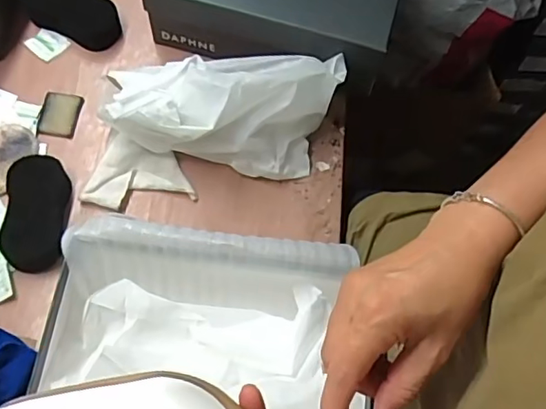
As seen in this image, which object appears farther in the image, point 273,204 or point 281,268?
point 273,204

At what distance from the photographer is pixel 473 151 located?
1341 millimetres

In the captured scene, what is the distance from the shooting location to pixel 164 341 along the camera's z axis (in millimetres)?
550

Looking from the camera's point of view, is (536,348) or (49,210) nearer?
(536,348)

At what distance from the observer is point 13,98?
2.225 feet

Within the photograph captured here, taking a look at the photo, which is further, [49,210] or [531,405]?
[49,210]

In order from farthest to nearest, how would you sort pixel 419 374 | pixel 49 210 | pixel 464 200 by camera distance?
1. pixel 49 210
2. pixel 464 200
3. pixel 419 374

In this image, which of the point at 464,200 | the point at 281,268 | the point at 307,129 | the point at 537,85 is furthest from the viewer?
the point at 537,85

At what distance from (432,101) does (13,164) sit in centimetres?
90.4

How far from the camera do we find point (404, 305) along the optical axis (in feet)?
1.00

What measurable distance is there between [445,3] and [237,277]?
0.63 metres

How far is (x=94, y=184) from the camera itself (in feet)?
2.07

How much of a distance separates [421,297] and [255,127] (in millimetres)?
341

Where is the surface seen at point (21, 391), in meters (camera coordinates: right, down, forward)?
(-0.243, 0.181, 0.530)

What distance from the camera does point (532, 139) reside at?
37.4 cm

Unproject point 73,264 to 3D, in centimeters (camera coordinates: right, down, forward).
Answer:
(-19.0, 5.7, 52.3)

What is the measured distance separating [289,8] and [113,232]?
0.33 meters

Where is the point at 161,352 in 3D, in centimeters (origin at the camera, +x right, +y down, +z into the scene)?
(-10.7, 14.2, 53.0)

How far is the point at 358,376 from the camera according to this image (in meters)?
0.30

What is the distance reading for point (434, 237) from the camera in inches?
13.45

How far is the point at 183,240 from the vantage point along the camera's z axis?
52.4 cm

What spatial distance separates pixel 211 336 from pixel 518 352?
33.6 centimetres

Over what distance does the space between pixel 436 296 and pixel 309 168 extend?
0.37m
